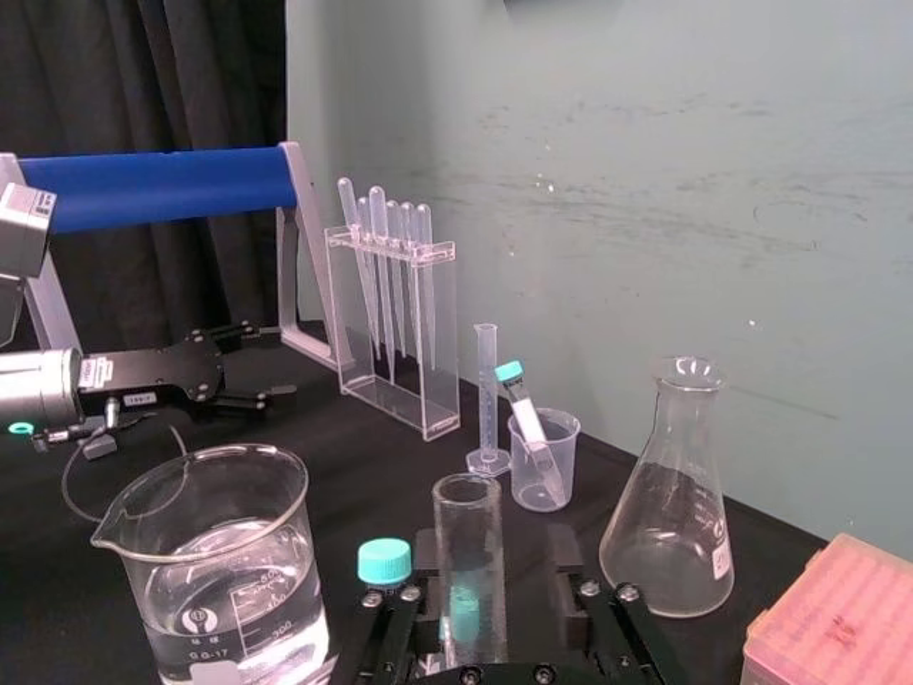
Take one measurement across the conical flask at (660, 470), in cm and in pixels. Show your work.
Actual span: about 15.1 cm
Opposite edges: (655, 370), (669, 615)
Span in pixels = sqrt((669 - 655)^2 + (615 - 370)^2) = 245 px
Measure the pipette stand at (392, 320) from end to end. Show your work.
Actual span: about 18.4 cm
Opposite edges: (390, 240), (395, 417)
Span in pixels = sqrt((395 - 390)^2 + (417 - 240)^2) = 177 px
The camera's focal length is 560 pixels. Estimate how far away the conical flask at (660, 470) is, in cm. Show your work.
Distance = focal length * actual span / span in pixels = 560 * 15.1 / 245 = 34.5 cm
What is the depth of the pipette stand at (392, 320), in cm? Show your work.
Distance = focal length * actual span / span in pixels = 560 * 18.4 / 177 = 58.2 cm
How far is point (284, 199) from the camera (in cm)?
64.4
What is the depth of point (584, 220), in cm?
78.6
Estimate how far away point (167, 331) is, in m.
1.077
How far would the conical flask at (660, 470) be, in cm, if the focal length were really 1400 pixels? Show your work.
Distance = focal length * actual span / span in pixels = 1400 * 15.1 / 245 = 86.3 cm
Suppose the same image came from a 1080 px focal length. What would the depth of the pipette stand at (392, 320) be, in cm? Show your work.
Distance = focal length * actual span / span in pixels = 1080 * 18.4 / 177 = 112.3 cm
